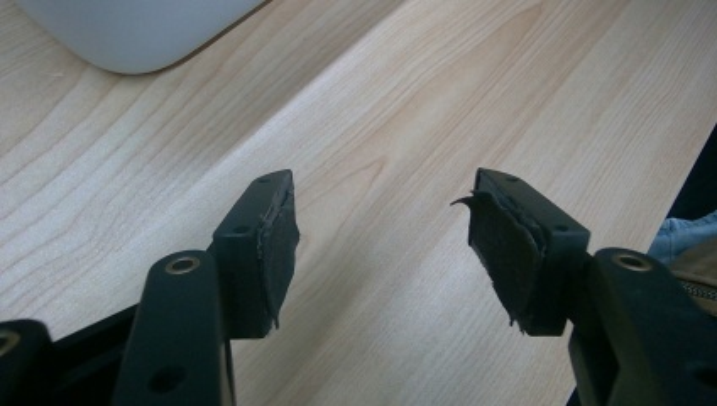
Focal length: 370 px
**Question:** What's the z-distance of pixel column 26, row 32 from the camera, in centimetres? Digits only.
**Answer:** 15.3

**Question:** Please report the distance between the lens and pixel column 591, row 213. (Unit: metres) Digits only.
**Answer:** 0.179

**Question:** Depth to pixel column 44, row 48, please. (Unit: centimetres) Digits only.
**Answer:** 15.3

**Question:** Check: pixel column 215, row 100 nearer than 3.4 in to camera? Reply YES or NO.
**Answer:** NO

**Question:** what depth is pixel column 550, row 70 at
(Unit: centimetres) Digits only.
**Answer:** 20.0

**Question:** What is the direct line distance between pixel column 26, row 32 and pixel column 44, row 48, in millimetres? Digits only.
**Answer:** 10

